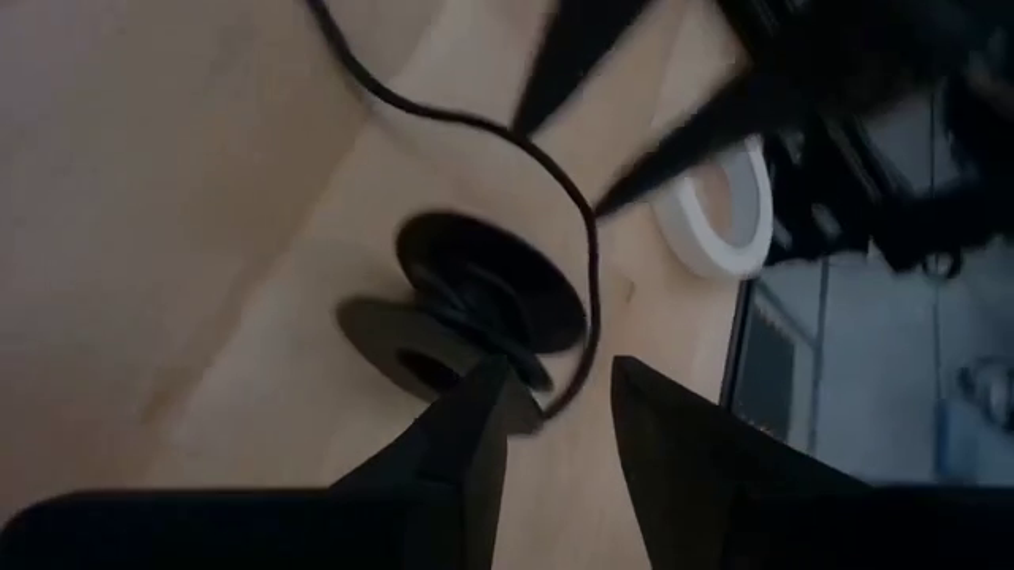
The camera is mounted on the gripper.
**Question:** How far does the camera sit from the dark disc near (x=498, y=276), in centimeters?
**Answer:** 15.1 centimeters

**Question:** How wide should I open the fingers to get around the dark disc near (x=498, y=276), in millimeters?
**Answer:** 26 millimeters

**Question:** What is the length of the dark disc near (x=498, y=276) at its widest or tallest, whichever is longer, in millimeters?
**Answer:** 63 millimeters

